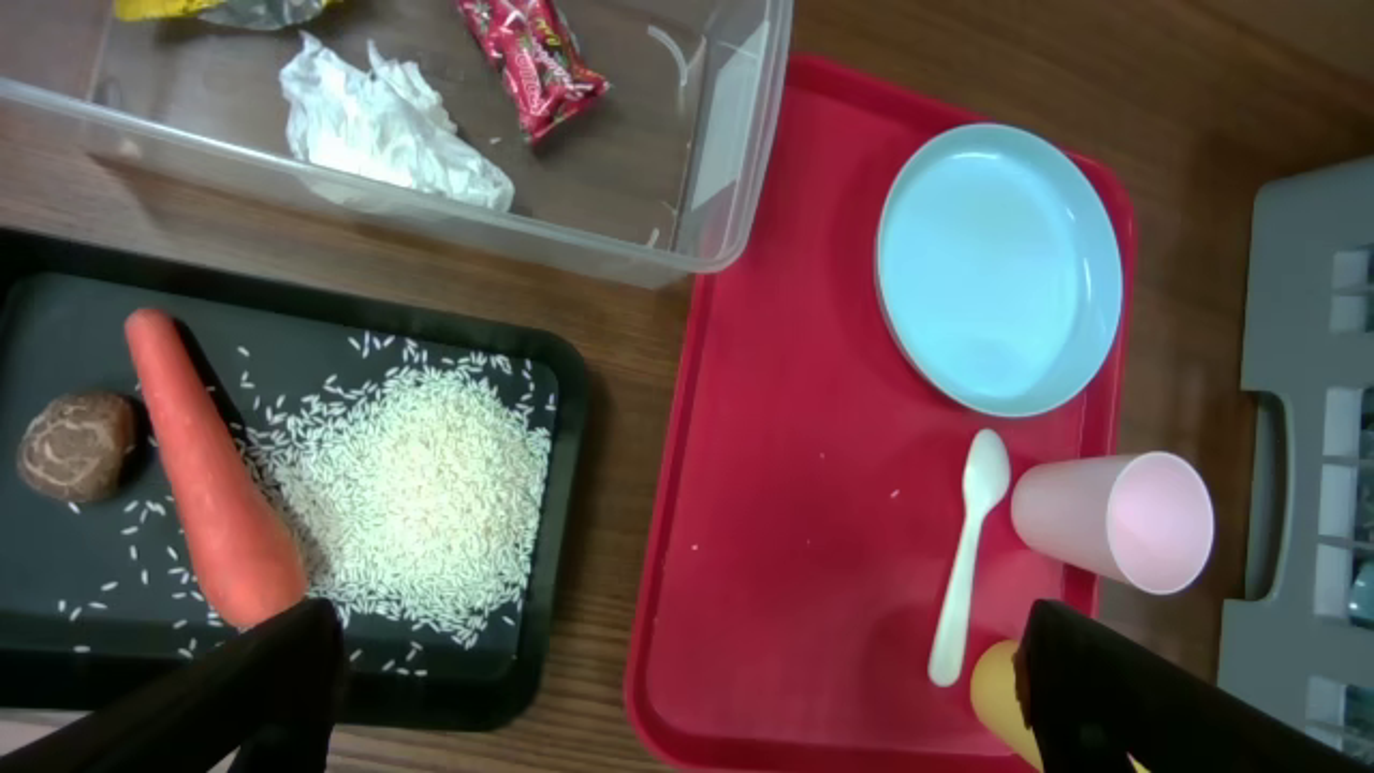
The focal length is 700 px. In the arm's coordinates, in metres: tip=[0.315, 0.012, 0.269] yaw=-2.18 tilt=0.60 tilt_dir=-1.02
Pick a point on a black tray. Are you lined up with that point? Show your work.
Black tray: pixel (74, 286)
Where the gripper would land if it went straight down: (546, 501)
Offset right in the image ≈ -0.213 m
Offset up in the image ≈ 0.098 m
Image right, in the arm's axes = (cos(yaw), sin(yaw)) = (cos(-2.18), sin(-2.18)) = (-0.572, -0.820)
Image up, in the arm's axes = (-sin(yaw), cos(yaw)) = (0.820, -0.572)
Move = offset right × image right + offset up × image up = -0.213 × (-0.572, -0.820) + 0.098 × (0.820, -0.572) = (0.202, 0.119) m
Target = tip + move = (0.315, 0.012) + (0.202, 0.119) = (0.517, 0.131) m
Length of the move = √(0.202² + 0.119²) = 0.234 m
Lined up (within 0.02 m)? 0.234 ≥ 0.02, so no
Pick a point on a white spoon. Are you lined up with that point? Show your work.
White spoon: pixel (990, 464)
Where the gripper would land if it went straight down: (546, 501)
Offset right in the image ≈ 0.274 m
Offset up in the image ≈ 0.018 m
Image right, in the arm's axes = (cos(yaw), sin(yaw)) = (cos(-2.18), sin(-2.18)) = (-0.572, -0.820)
Image up, in the arm's axes = (-sin(yaw), cos(yaw)) = (0.820, -0.572)
Move = offset right × image right + offset up × image up = 0.274 × (-0.572, -0.820) + 0.018 × (0.820, -0.572) = (-0.142, -0.235) m
Target = tip + move = (0.315, 0.012) + (-0.142, -0.235) = (0.173, -0.223) m
Length of the move = √((-0.142)² + (-0.235)²) = 0.275 m
Lined up (within 0.02 m)? 0.275 ≥ 0.02, so no
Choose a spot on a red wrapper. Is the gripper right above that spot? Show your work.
Red wrapper: pixel (522, 33)
Where the gripper would land if it went straight down: (546, 501)
Offset right in the image ≈ -0.019 m
Offset up in the image ≈ 0.235 m
Image right, in the arm's axes = (cos(yaw), sin(yaw)) = (cos(-2.18), sin(-2.18)) = (-0.572, -0.820)
Image up, in the arm's axes = (-sin(yaw), cos(yaw)) = (0.820, -0.572)
Move = offset right × image right + offset up × image up = -0.019 × (-0.572, -0.820) + 0.235 × (0.820, -0.572) = (0.204, -0.119) m
Target = tip + move = (0.315, 0.012) + (0.204, -0.119) = (0.519, -0.107) m
Length of the move = √(0.204² + (-0.119)²) = 0.236 m
Lined up (within 0.02 m)? 0.236 ≥ 0.02, so no
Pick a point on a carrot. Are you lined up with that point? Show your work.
Carrot: pixel (245, 557)
Where the gripper would land if it went straight down: (546, 501)
Offset right in the image ≈ -0.127 m
Offset up in the image ≈ -0.020 m
Image right, in the arm's axes = (cos(yaw), sin(yaw)) = (cos(-2.18), sin(-2.18)) = (-0.572, -0.820)
Image up, in the arm's axes = (-sin(yaw), cos(yaw)) = (0.820, -0.572)
Move = offset right × image right + offset up × image up = -0.127 × (-0.572, -0.820) + (-0.020) × (0.820, -0.572) = (0.056, 0.116) m
Target = tip + move = (0.315, 0.012) + (0.056, 0.116) = (0.371, 0.128) m
Length of the move = √(0.056² + 0.116²) = 0.129 m
Lined up (within 0.02 m)? 0.129 ≥ 0.02, so no
